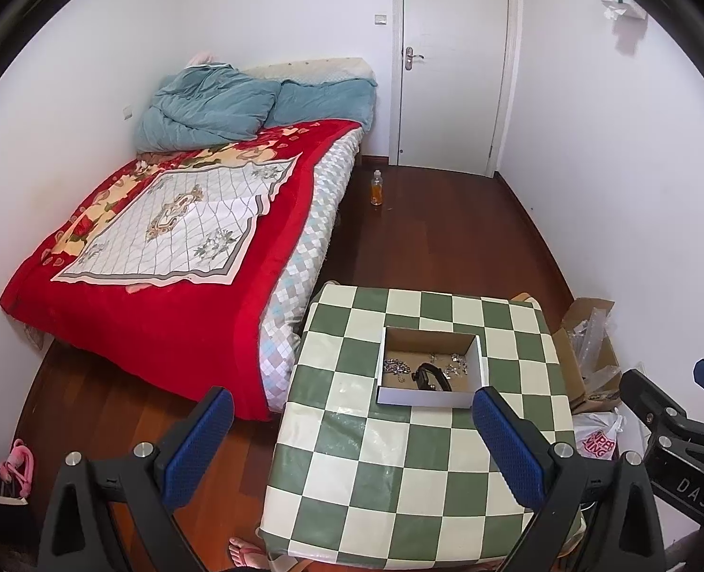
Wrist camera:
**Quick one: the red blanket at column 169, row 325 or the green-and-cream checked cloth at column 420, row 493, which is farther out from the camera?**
The red blanket, by depth.

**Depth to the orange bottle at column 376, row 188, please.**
I'd say 1.75 m.

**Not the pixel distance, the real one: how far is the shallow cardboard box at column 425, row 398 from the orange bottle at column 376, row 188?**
The distance is about 1.53 m.

